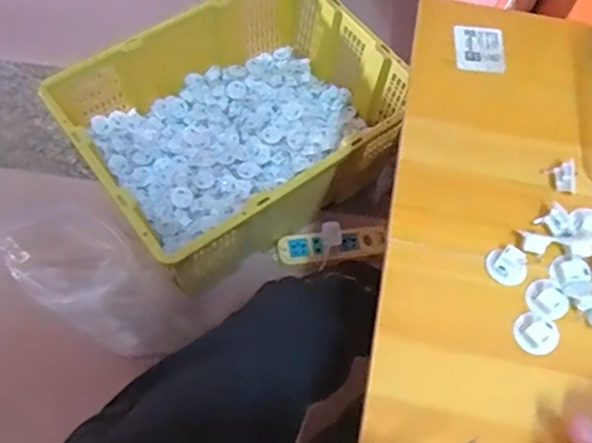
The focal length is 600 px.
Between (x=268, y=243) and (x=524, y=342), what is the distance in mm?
599

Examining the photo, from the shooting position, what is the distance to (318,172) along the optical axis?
0.830m

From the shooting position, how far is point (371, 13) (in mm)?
2016

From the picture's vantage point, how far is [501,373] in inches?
17.92

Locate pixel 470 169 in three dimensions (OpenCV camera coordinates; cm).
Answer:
(15.7, -4.7, 53.9)

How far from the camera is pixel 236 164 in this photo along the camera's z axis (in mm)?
965

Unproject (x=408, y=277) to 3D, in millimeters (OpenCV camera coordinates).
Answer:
(91, 45, 484)

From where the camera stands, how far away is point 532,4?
2.607ft

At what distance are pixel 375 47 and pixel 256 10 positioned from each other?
0.737 ft

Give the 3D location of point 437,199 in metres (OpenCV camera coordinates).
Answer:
(0.122, -0.019, 0.518)

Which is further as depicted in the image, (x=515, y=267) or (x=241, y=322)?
(x=241, y=322)

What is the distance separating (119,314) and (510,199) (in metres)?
0.558

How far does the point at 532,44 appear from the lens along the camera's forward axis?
61.6cm

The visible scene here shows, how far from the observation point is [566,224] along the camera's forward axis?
0.493 m

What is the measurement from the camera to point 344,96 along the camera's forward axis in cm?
105.5

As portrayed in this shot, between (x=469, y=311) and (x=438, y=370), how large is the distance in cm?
5.5

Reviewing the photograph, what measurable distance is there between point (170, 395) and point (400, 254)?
0.759ft

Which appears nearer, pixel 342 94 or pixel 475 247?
pixel 475 247

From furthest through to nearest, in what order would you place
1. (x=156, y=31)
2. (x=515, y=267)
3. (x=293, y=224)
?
(x=293, y=224)
(x=156, y=31)
(x=515, y=267)

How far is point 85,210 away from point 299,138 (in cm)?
36.3

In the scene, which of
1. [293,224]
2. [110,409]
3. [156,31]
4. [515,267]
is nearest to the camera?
[515,267]

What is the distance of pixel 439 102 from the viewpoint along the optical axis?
0.571 m

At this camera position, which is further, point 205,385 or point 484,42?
point 484,42
